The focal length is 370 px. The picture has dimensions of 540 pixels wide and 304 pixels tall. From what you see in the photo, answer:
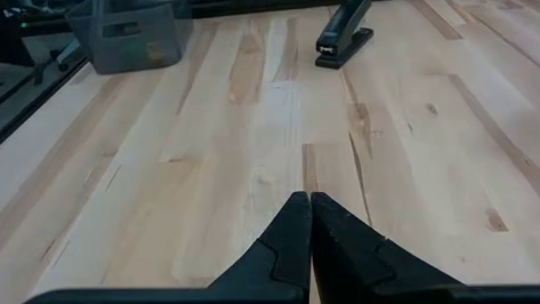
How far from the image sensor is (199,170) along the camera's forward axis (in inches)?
12.67

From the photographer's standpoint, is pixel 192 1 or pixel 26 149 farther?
pixel 192 1

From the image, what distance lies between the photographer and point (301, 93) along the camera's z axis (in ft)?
1.35

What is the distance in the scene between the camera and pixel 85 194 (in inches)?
12.37

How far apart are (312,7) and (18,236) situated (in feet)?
1.82

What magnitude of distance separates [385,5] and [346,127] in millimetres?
372

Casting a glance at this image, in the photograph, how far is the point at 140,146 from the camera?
14.24 inches

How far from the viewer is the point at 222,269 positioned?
0.24 meters

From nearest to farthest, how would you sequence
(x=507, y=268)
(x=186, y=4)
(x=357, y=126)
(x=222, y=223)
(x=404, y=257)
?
(x=404, y=257) < (x=507, y=268) < (x=222, y=223) < (x=357, y=126) < (x=186, y=4)

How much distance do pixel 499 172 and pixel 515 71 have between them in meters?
0.18

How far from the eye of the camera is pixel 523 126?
1.041 ft

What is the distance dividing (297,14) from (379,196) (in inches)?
17.68

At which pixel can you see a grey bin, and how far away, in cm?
(129, 23), 46.6 cm

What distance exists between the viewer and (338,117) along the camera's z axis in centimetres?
36.2

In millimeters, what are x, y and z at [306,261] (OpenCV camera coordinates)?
(7, 20, 67)

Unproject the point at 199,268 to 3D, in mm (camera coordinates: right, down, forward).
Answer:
(-46, 75, 242)

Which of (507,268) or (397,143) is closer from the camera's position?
(507,268)

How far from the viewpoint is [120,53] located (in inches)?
19.24

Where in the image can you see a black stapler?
[343,30]
